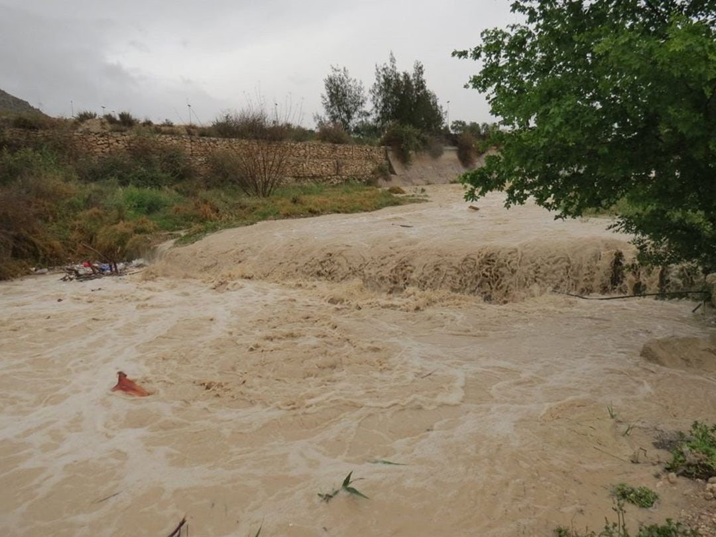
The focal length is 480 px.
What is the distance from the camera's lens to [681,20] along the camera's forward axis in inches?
102

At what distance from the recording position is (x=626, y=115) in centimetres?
300

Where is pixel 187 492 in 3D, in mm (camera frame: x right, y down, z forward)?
(-1041, 1368, 2898)

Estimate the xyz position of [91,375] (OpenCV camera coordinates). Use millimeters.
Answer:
(-2668, 1073, 4766)

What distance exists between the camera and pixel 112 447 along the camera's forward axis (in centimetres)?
345

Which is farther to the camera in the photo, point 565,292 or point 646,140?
point 565,292

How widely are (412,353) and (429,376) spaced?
25.6 inches

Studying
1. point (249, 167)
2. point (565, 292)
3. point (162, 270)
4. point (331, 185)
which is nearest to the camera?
point (565, 292)

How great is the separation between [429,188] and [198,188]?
10.2m

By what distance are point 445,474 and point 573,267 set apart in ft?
15.8

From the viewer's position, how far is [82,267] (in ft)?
34.8

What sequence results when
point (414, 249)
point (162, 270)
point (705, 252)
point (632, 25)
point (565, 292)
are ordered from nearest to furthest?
point (632, 25) < point (705, 252) < point (565, 292) < point (414, 249) < point (162, 270)

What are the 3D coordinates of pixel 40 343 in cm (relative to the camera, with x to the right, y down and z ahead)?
(-382, 90, 571)

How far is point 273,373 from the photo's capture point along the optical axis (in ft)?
15.4

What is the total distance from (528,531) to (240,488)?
65.6 inches

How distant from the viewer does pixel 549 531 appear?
2.39 m

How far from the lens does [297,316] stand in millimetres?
6551

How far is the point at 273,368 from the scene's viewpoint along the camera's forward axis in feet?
15.8

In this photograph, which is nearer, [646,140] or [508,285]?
[646,140]

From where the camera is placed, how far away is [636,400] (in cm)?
379

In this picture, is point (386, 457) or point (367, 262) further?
point (367, 262)

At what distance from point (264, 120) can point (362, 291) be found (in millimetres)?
11745

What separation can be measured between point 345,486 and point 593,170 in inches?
106
